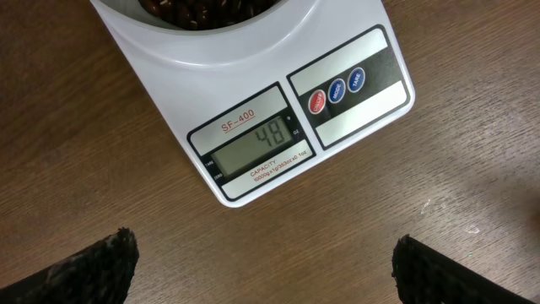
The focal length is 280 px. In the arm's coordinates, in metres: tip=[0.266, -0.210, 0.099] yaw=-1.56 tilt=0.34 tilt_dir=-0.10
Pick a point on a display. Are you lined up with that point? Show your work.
Display: pixel (271, 136)
Going straight down, the gripper lands at: (263, 185)
Error right in the picture ≈ 0.004 m
Error up in the picture ≈ 0.035 m
Picture right, in the arm's axes = (cos(yaw), sin(yaw)) = (cos(-1.56), sin(-1.56)) = (0.011, -1.000)
Picture up, in the arm's axes = (-sin(yaw), cos(yaw)) = (1.000, 0.011)
Move = error right × picture right + error up × picture up = 0.004 × (0.011, -1.000) + 0.035 × (1.000, 0.011) = (0.035, -0.004) m
New position = tip + move = (0.266, -0.210) + (0.035, -0.004) = (0.301, -0.214) m
Length of the move = √(0.035² + (-0.004)²) = 0.035 m
Lined up (within 0.02 m)? 0.035 ≥ 0.02, so no
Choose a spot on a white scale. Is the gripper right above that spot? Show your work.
White scale: pixel (274, 88)
Going straight down, the gripper lands at: (263, 185)
Error right in the picture ≈ 0.006 m
Error up in the picture ≈ 0.065 m
Picture right, in the arm's axes = (cos(yaw), sin(yaw)) = (cos(-1.56), sin(-1.56)) = (0.011, -1.000)
Picture up, in the arm's axes = (-sin(yaw), cos(yaw)) = (1.000, 0.011)
Move = error right × picture right + error up × picture up = 0.006 × (0.011, -1.000) + 0.065 × (1.000, 0.011) = (0.065, -0.005) m
New position = tip + move = (0.266, -0.210) + (0.065, -0.005) = (0.331, -0.215) m
Length of the move = √(0.065² + (-0.005)²) = 0.065 m
Lined up (within 0.02 m)? 0.065 ≥ 0.02, so no
